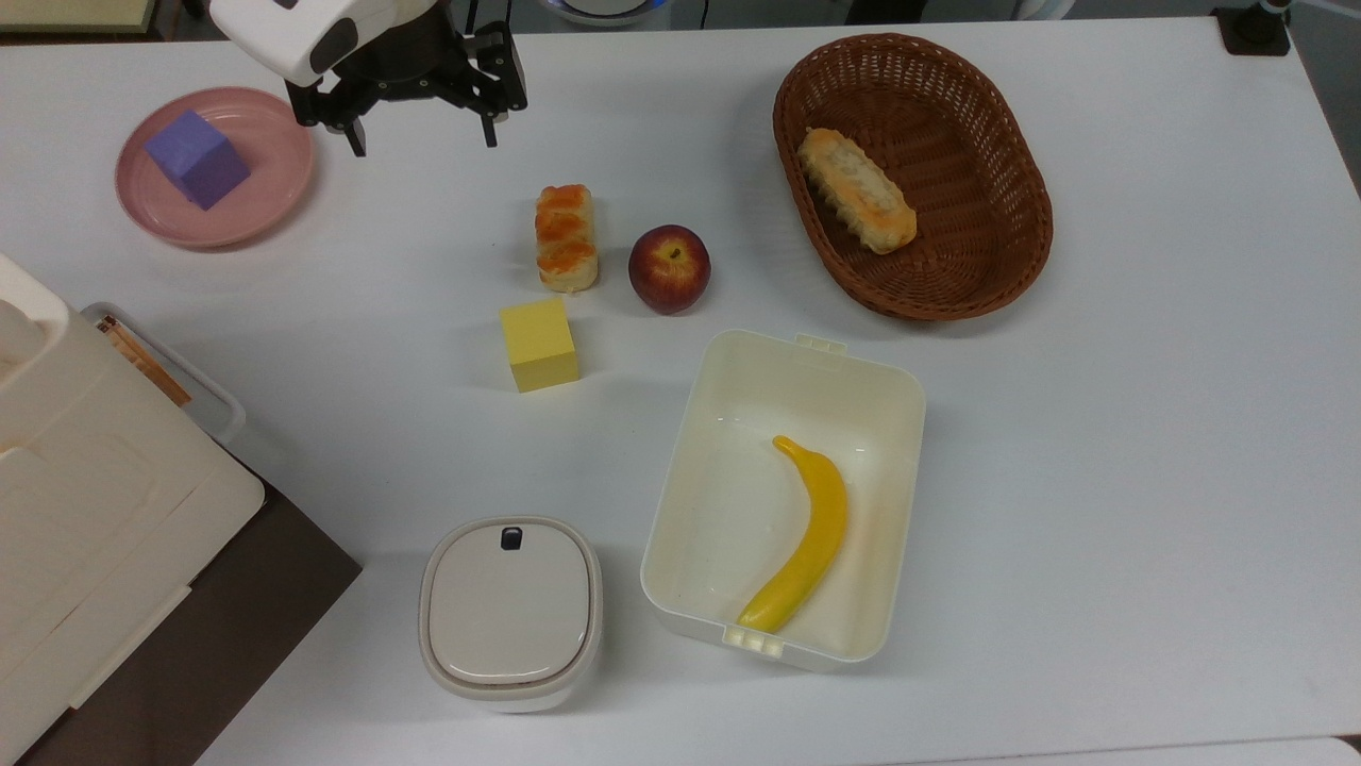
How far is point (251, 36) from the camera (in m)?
0.479
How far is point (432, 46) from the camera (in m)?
0.558
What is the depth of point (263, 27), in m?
0.478
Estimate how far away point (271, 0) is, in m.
0.479
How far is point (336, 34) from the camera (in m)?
0.490
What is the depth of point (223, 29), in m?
0.487
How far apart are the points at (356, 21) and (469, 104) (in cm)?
13.9
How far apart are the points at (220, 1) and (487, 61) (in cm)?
16.8
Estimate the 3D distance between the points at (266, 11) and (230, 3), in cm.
2.0
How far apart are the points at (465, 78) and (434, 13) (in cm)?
8.9
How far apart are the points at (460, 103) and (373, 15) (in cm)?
13.2
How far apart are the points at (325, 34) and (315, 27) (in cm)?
0.7
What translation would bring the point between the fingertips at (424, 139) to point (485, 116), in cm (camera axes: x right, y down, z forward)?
5.1, -0.7, -3.5
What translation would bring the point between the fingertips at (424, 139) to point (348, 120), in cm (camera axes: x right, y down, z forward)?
-3.7, 0.1, -5.3
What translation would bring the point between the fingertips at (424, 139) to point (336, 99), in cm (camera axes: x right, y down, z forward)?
-4.6, -1.4, -5.1
